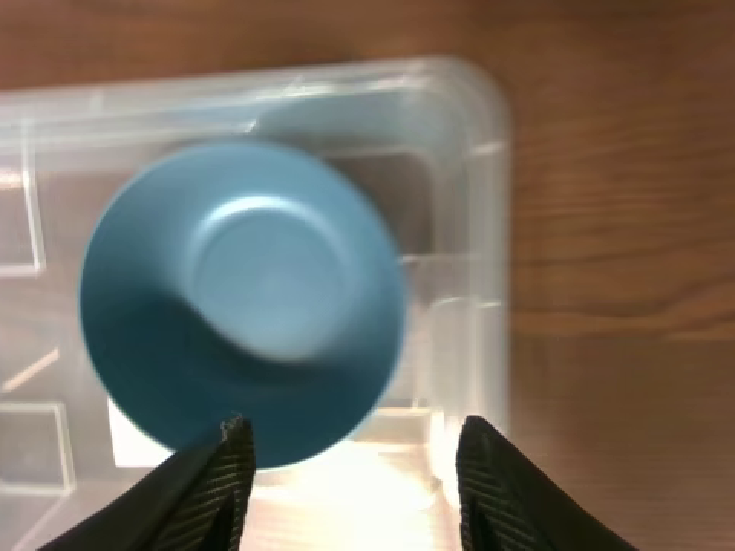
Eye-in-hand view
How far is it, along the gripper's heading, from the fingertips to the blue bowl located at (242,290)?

About 0.213 m

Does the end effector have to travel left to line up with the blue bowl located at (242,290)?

Yes

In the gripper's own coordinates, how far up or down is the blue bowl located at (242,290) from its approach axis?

Down 0.070 m

